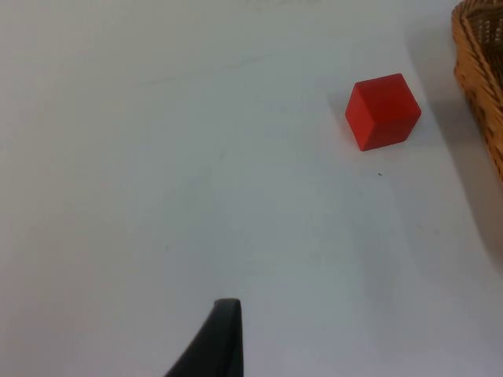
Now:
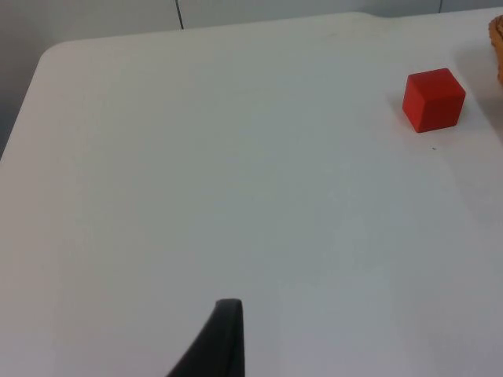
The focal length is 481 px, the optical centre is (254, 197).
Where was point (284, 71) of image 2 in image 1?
[204, 53]
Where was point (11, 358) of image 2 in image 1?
out of view
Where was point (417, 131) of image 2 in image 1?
[361, 149]
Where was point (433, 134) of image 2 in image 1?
[380, 153]
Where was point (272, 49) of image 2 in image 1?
[188, 15]
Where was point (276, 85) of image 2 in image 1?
[194, 74]
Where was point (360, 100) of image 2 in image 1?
[296, 100]
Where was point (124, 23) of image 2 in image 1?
out of view
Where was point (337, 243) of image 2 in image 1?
[269, 312]
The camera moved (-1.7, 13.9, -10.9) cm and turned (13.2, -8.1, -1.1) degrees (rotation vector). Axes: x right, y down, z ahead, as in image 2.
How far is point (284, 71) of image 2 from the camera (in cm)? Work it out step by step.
Same point in image 1: (204, 53)
Lens distortion: small
Corrected for the turn = (204, 53) rotated by (-13.2, 8.1, 1.1) degrees = (275, 168)
Parallax in y = 168 - 71 = 97 px
Pixels from centre = 168 - 197 = -29 px
Depth = (focal length * move down - pixels from centre * move ahead) / parallax = (481 * 13.9 - (-29) * (-10.9)) / 97 = (6685.9 - 316.1) / 97 = 6369.8 / 97 = 65.7 cm
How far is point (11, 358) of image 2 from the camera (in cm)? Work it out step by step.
Same point in image 1: out of view, so can't triangulate
Depth ≈ 41.9 cm
